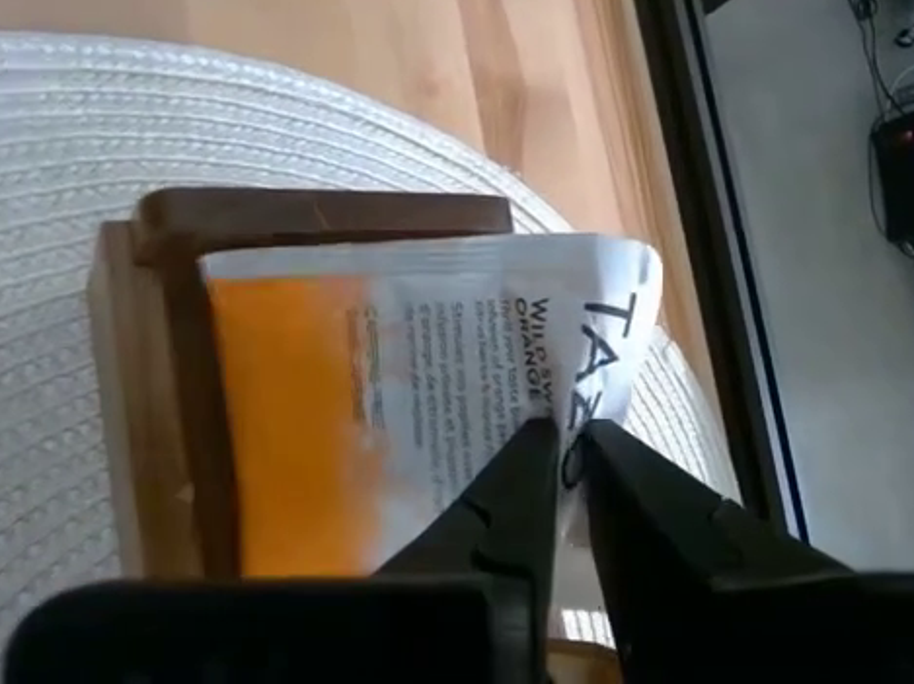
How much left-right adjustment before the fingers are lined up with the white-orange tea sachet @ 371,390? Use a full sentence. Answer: The side offset from the fingertips to the white-orange tea sachet @ 371,390 works out to 1.4 in left.
